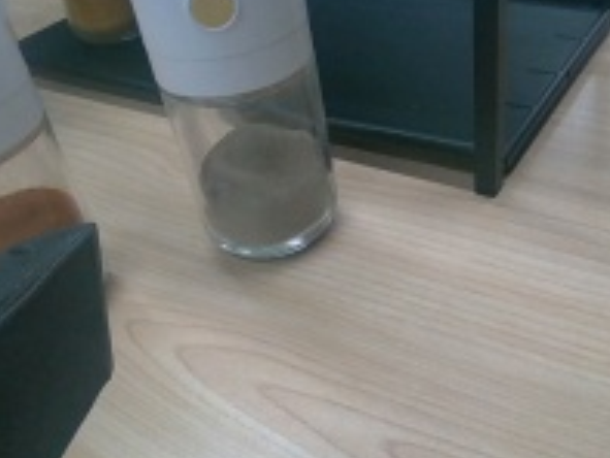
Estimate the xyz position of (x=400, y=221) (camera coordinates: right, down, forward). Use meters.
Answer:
(0.044, -0.004, 0.303)

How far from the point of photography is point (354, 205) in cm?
32.1

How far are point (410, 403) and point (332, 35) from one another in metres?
0.305

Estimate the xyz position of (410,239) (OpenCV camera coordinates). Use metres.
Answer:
(0.047, 0.005, 0.293)

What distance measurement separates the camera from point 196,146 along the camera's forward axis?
10.35 inches

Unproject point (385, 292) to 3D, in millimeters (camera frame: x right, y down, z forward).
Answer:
(33, 25, 269)

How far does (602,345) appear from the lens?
0.770 feet

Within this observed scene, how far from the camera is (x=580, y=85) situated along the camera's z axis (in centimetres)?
38.7

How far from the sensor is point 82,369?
0.286 ft

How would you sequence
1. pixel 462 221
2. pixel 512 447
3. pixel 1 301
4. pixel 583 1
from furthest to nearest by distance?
pixel 583 1 > pixel 462 221 > pixel 512 447 > pixel 1 301

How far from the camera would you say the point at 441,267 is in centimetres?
27.7

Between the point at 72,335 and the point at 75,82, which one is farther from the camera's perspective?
the point at 75,82

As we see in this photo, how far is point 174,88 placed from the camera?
0.246 metres

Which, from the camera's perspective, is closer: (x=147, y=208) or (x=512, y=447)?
(x=512, y=447)

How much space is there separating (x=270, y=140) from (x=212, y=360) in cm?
8.5

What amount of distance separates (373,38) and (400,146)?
13.2cm

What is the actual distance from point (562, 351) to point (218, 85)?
0.507ft

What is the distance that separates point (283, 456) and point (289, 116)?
119mm

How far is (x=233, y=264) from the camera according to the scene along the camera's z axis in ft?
0.980

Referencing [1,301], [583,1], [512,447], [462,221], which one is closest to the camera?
[1,301]

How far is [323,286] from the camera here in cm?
27.7

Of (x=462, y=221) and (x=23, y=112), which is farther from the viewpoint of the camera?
(x=462, y=221)

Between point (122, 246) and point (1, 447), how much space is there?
259 mm
